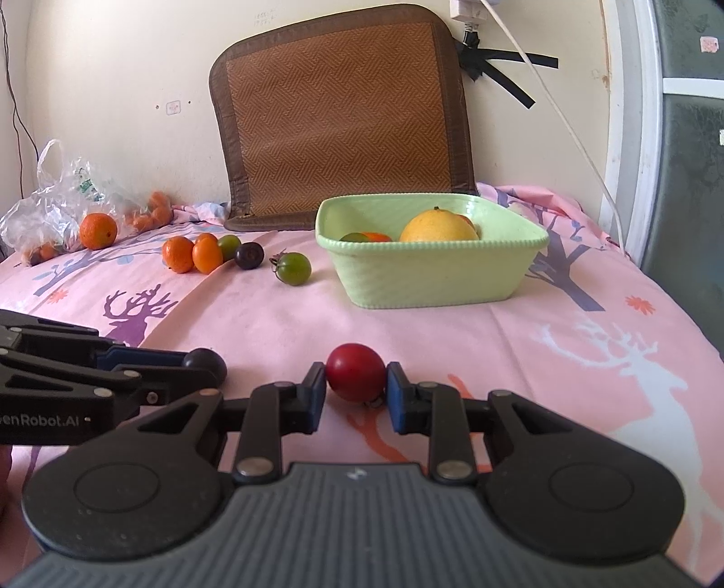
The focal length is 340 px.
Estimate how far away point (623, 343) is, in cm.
18.1
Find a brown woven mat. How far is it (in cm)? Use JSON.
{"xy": [345, 113], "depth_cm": 45.4}
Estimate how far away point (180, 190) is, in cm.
56.7
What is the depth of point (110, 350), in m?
0.143
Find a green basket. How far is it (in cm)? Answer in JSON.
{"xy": [429, 277], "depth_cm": 22.1}
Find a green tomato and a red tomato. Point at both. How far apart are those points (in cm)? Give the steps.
Green tomato: pixel (294, 267), depth ≈ 27.4 cm
Red tomato: pixel (354, 372), depth ≈ 13.8 cm
Gap across the image ≈ 7.2 cm
Depth gap = 27.4 − 13.8 = 13.6 cm
Distance = √(gap across the image² + depth gap²) = √(7.2² + 13.6²) = 15.4 cm
